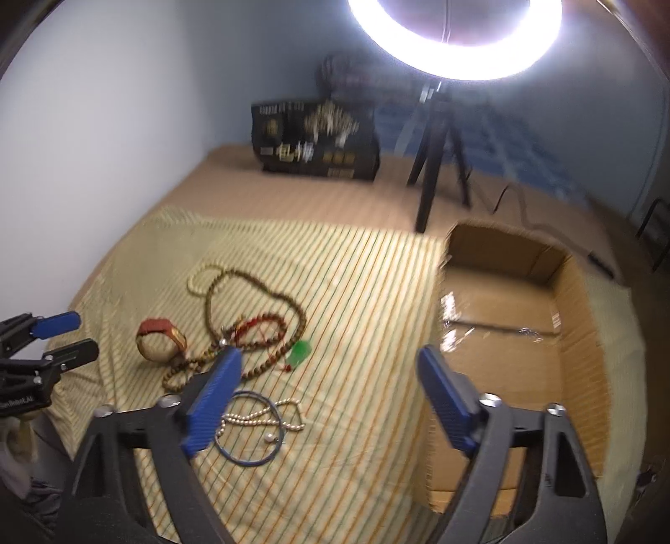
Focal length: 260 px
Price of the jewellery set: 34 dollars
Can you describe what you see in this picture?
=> Beaded jewellery and bangles lie on a striped cloth beside an open cardboard box, with a lit ring light on a tripod behind them and gripper jaws in the foreground.
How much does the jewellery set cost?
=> The jewellery set costs 34 dollars.
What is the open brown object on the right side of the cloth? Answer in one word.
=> Box
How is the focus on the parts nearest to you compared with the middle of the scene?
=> The gripper jaws closest to the camera look blurrier than the items in the middle.
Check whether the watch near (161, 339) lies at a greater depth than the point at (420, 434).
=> Yes.
